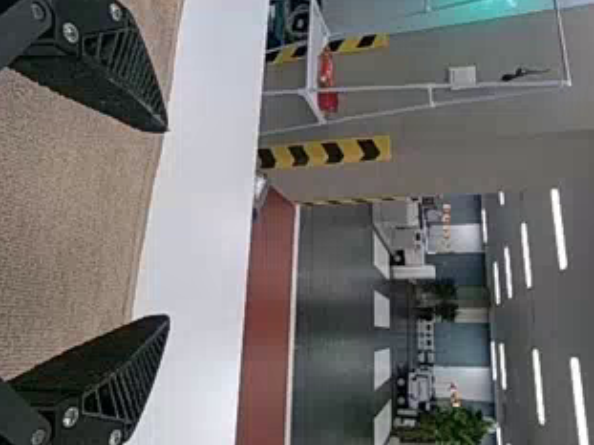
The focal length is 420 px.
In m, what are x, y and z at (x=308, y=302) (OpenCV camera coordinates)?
(0.099, 0.654, 3.384)

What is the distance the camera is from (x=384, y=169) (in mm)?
2260

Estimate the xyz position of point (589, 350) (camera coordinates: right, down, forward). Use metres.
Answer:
(3.415, 1.500, 4.575)

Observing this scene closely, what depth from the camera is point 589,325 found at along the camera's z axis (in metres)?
4.55

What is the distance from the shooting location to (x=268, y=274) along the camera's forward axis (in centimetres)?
267.3

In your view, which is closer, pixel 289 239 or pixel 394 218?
pixel 289 239

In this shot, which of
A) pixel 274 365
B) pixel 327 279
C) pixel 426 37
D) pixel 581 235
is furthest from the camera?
pixel 581 235

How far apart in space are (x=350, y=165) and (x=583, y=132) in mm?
1106

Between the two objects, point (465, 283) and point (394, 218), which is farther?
point (465, 283)

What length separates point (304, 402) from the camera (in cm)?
318.1

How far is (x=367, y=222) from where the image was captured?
6.12 metres

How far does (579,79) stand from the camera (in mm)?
1796

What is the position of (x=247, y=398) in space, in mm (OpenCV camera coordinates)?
(-276, 992, 2359)

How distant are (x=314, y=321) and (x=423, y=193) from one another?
1.51 m

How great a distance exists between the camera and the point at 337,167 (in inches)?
89.72

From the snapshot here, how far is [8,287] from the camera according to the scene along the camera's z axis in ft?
0.68

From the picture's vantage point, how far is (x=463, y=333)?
11.95m

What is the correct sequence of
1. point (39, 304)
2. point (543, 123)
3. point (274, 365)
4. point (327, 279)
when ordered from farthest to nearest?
point (327, 279) > point (274, 365) > point (543, 123) > point (39, 304)

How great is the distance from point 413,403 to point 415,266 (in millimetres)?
2799

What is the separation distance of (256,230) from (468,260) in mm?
11517

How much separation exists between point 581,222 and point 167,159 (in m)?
5.61

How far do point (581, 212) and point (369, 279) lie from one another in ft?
9.33

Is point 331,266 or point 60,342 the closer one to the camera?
point 60,342
